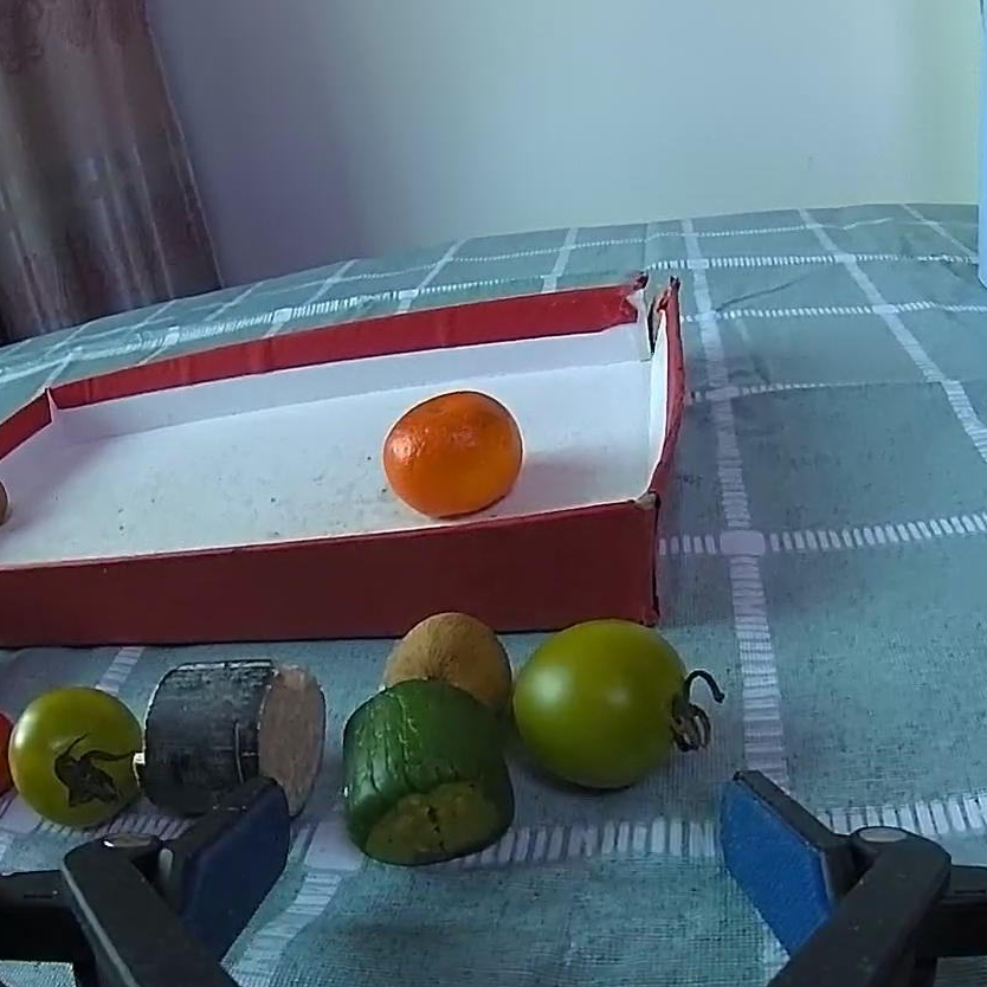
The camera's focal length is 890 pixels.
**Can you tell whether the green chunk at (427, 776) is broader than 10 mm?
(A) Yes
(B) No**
(A) Yes

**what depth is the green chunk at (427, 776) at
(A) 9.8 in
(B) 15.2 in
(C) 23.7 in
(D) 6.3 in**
(D) 6.3 in

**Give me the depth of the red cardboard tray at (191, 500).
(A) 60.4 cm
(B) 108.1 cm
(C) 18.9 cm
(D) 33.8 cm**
(D) 33.8 cm

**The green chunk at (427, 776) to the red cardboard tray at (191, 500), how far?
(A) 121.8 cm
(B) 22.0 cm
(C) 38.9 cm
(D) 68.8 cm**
(B) 22.0 cm

